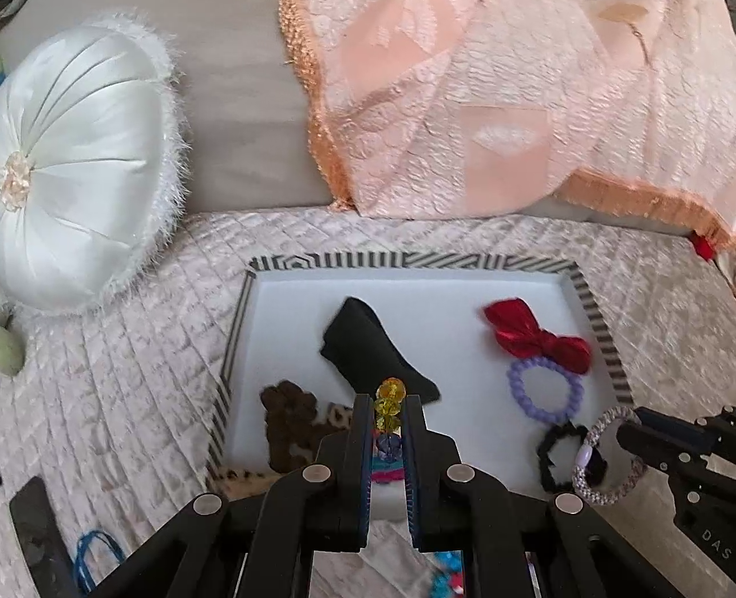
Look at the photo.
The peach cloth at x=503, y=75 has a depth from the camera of 12.2 inches.
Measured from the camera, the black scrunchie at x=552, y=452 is 9.2 inches away.
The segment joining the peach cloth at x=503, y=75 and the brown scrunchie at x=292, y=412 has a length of 15.4 inches.
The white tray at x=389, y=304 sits 13.0 inches from the camera.
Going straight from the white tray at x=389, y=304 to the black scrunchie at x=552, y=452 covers 7.7 inches.
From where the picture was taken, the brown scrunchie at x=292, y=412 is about 9.6 inches away.
